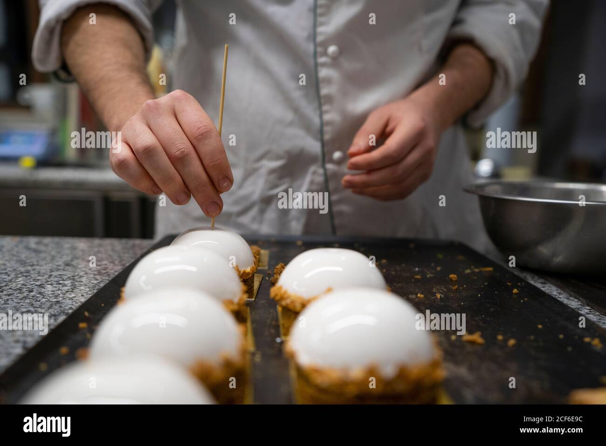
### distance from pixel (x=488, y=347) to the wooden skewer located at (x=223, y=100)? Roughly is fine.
Around 14 inches

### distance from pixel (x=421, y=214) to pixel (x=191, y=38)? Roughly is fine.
Around 14 inches

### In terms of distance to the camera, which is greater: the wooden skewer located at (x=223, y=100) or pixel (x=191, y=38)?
Pixel (x=191, y=38)

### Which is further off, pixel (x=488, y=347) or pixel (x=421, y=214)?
Pixel (x=421, y=214)

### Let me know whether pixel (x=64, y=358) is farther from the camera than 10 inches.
Yes

